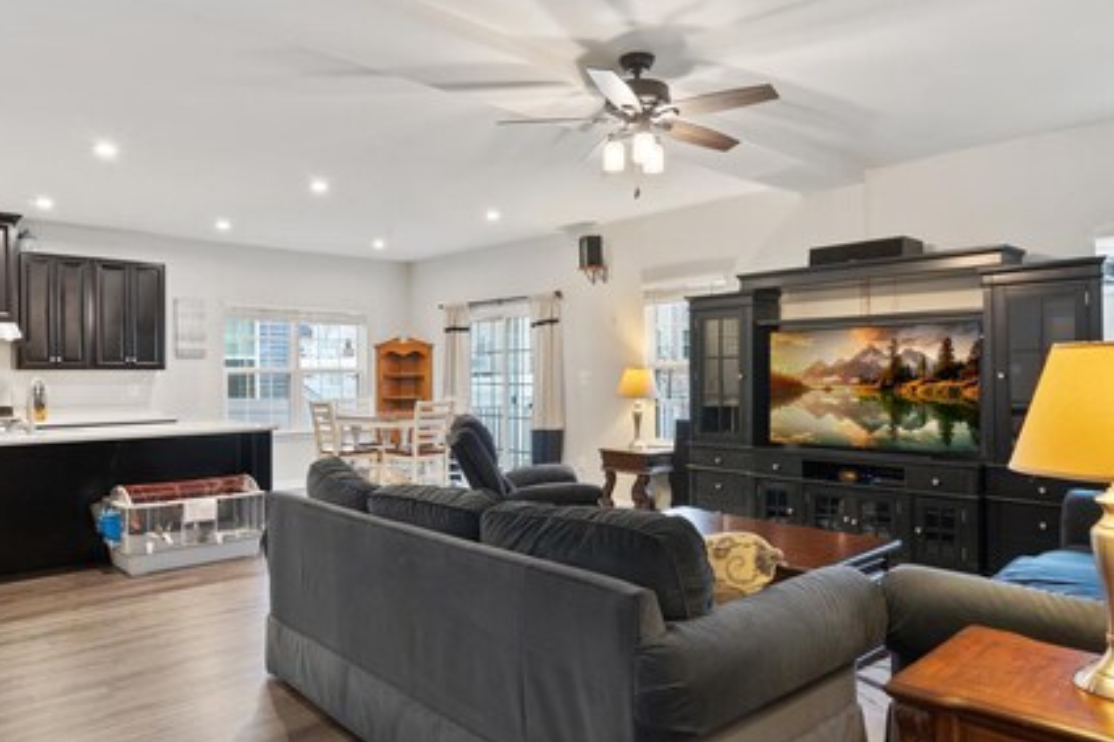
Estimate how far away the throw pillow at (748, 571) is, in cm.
238.3
